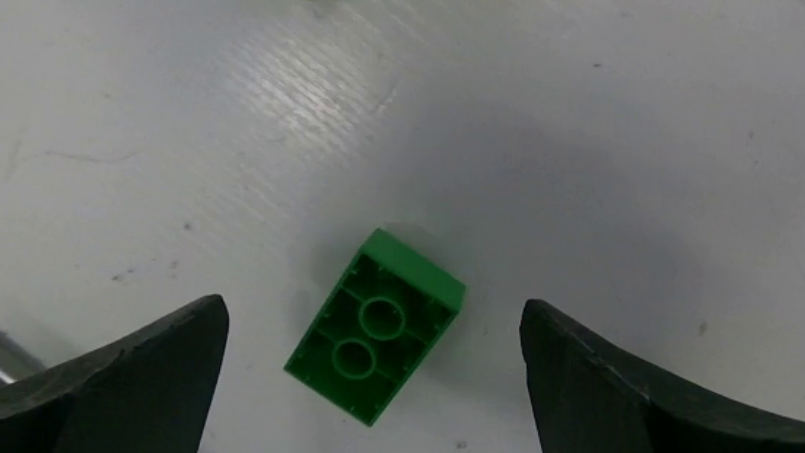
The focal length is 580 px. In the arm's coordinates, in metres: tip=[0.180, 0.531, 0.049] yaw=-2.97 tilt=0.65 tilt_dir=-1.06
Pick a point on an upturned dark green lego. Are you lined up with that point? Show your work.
Upturned dark green lego: at (376, 324)
Spot straight below the gripper: (373, 308)
Error right in the picture ≈ 0.000 m
Error up in the picture ≈ -0.004 m
Picture right, in the arm's axes = (cos(yaw), sin(yaw)) = (cos(-2.97), sin(-2.97)) = (-0.985, -0.171)
Picture up, in the arm's axes = (-sin(yaw), cos(yaw)) = (0.171, -0.985)
Move = error right × picture right + error up × picture up = 0.000 × (-0.985, -0.171) + (-0.004) × (0.171, -0.985) = (-0.001, 0.004) m
New position = tip + move = (0.180, 0.531) + (-0.001, 0.004) = (0.179, 0.535) m
Length of the move = √((-0.001)² + 0.004²) = 0.004 m
Lined up (within 0.02 m)? 0.004 < 0.02, so yes
